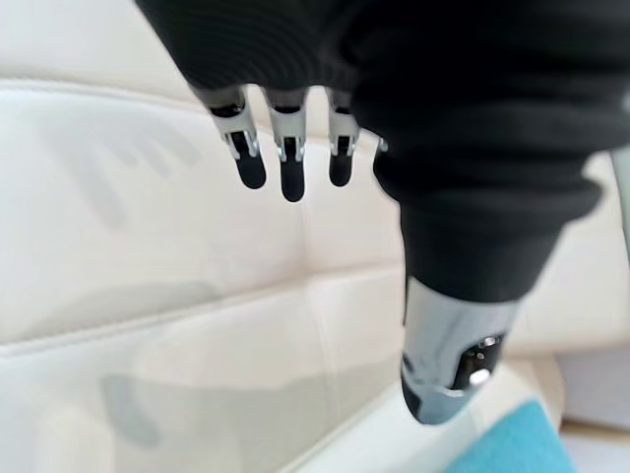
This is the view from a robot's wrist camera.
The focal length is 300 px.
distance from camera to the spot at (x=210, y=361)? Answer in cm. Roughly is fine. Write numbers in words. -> Twenty-four centimetres.
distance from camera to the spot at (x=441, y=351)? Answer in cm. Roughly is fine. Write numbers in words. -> Eight centimetres.
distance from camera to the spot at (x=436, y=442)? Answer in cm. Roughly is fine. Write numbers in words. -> Thirty-five centimetres.
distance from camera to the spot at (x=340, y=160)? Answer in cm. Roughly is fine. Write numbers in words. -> Seventeen centimetres.
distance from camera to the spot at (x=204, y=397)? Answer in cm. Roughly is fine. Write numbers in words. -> Twenty-three centimetres.
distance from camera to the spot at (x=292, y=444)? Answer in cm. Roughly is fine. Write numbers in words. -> Twenty-nine centimetres.
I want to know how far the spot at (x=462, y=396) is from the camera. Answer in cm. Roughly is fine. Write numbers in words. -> Nine centimetres.
